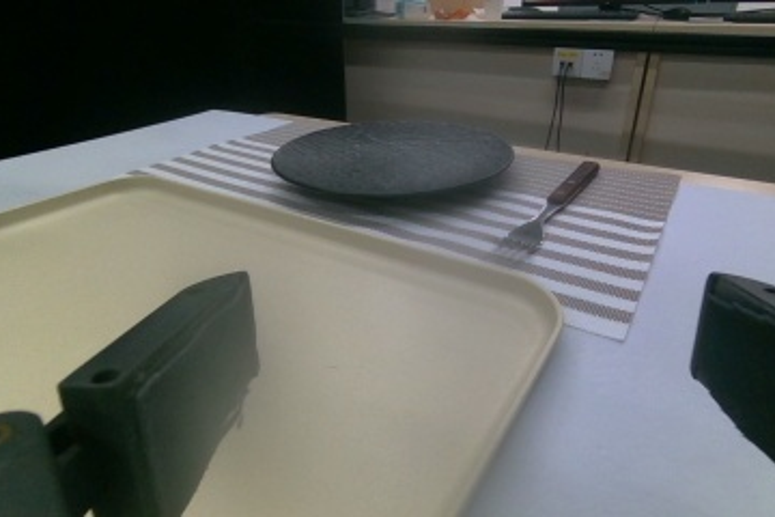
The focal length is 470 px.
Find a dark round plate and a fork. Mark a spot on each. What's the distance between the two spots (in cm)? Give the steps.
Dark round plate: at (392, 158), depth: about 44.0 cm
Fork: at (545, 216), depth: about 33.3 cm
Gap across the image: about 13.3 cm
Depth gap = 44.0 - 33.3 = 10.7 cm
Straight-line distance = sqrt(gap across the image^2 + depth gap^2) = sqrt(13.3^2 + 10.7^2) = 17.1 cm
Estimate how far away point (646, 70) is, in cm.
134.3
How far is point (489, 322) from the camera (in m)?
0.227
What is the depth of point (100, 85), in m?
0.795
